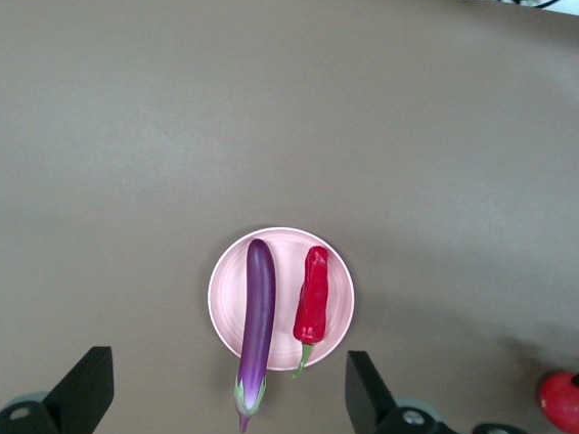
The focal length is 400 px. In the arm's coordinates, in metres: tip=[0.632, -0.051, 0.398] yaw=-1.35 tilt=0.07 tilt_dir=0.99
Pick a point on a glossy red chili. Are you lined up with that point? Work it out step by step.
Glossy red chili: at (309, 327)
Going straight down, the gripper lands at: (261, 261)
Gap right in the picture ≈ 0.061 m
Gap up in the picture ≈ -0.086 m
Picture right, in the arm's axes = (cos(yaw), sin(yaw)) = (cos(-1.35), sin(-1.35)) = (0.219, -0.976)
Picture up, in the arm's axes = (-sin(yaw), cos(yaw)) = (0.976, 0.219)
Move = gap right × picture right + gap up × picture up = 0.061 × (0.219, -0.976) + (-0.086) × (0.976, 0.219) = (-0.071, -0.078) m
New position = tip + move = (0.632, -0.051) + (-0.071, -0.078) = (0.561, -0.129) m
Distance to move = √((-0.071)² + (-0.078)²) = 0.105 m
Lined up (within 0.02 m)? 0.105 ≥ 0.02, so no
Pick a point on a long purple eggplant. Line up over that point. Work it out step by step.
Long purple eggplant: at (262, 279)
Going straight down, the gripper lands at: (261, 261)
Gap right in the picture ≈ 0.000 m
Gap up in the picture ≈ -0.024 m
Picture right, in the arm's axes = (cos(yaw), sin(yaw)) = (cos(-1.35), sin(-1.35)) = (0.219, -0.976)
Picture up, in the arm's axes = (-sin(yaw), cos(yaw)) = (0.976, 0.219)
Move = gap right × picture right + gap up × picture up = 0.000 × (0.219, -0.976) + (-0.024) × (0.976, 0.219) = (-0.023, -0.005) m
New position = tip + move = (0.632, -0.051) + (-0.023, -0.005) = (0.609, -0.056) m
Distance to move = √((-0.023)² + (-0.005)²) = 0.024 m
Lined up before moving (within 0.02 m)? 0.024 ≥ 0.02, so no
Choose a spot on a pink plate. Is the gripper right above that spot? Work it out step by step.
Pink plate: at (288, 244)
Going straight down, the gripper lands at: (261, 261)
Gap right in the picture ≈ 0.037 m
Gap up in the picture ≈ 0.019 m
Picture right, in the arm's axes = (cos(yaw), sin(yaw)) = (cos(-1.35), sin(-1.35)) = (0.219, -0.976)
Picture up, in the arm's axes = (-sin(yaw), cos(yaw)) = (0.976, 0.219)
Move = gap right × picture right + gap up × picture up = 0.037 × (0.219, -0.976) + 0.019 × (0.976, 0.219) = (0.027, -0.032) m
New position = tip + move = (0.632, -0.051) + (0.027, -0.032) = (0.659, -0.083) m
Distance to move = √(0.027² + (-0.032)²) = 0.042 m
Lined up (within 0.02 m)? 0.042 ≥ 0.02, so no
